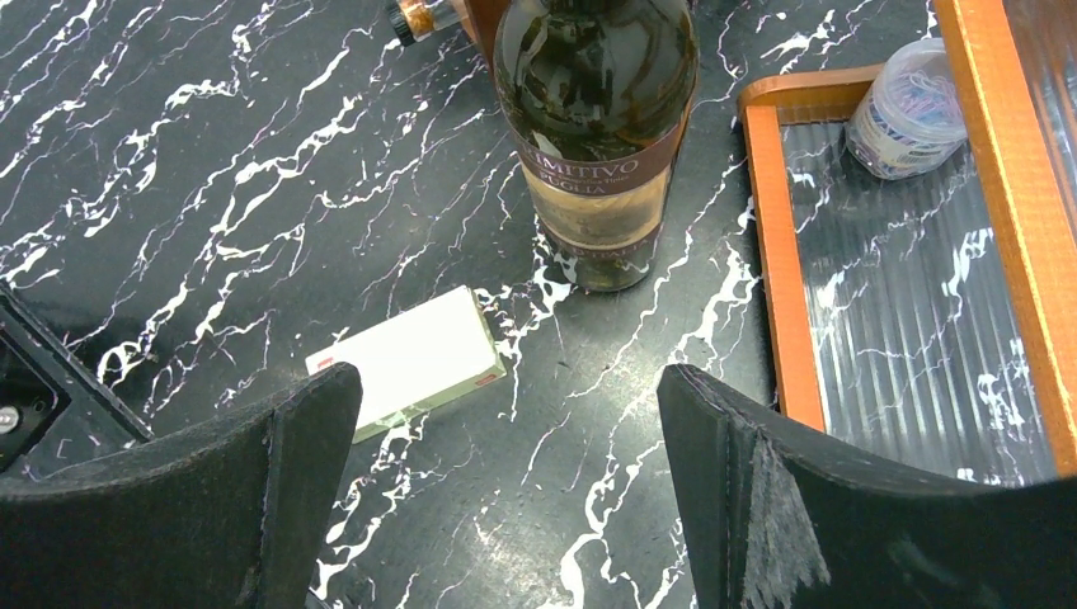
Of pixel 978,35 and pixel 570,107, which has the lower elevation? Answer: Pixel 978,35
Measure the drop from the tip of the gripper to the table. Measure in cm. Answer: 20.2 cm
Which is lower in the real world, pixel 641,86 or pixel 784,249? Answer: Pixel 784,249
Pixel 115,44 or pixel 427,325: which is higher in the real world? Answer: Pixel 427,325
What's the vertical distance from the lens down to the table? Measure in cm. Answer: 34.8 cm
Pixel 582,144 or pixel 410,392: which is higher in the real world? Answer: Pixel 582,144
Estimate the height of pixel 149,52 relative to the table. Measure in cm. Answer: 0.0 cm
